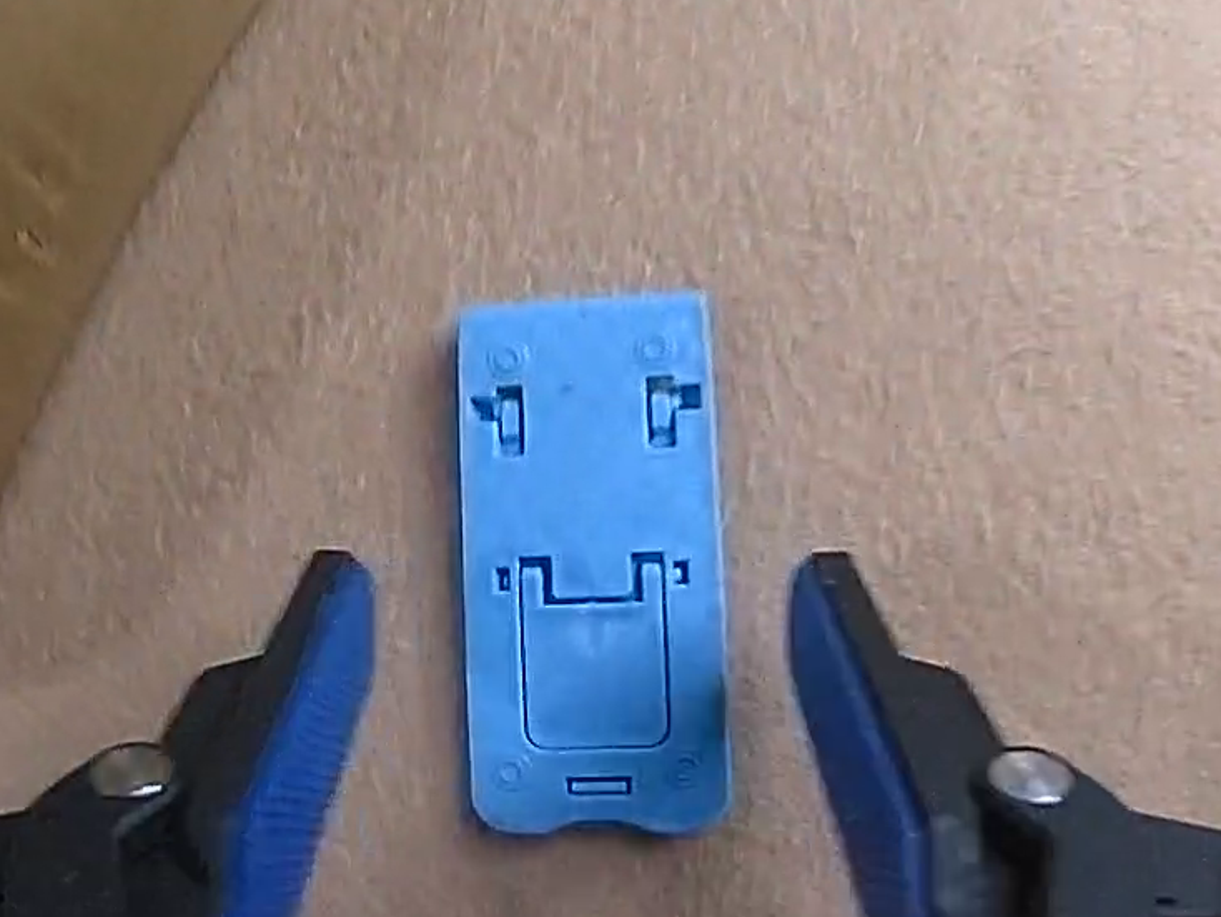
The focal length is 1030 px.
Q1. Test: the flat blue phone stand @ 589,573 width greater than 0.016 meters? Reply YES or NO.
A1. YES.

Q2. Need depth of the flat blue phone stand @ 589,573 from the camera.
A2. 14.0 centimeters.

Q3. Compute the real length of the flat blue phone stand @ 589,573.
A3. 7.6 centimeters.

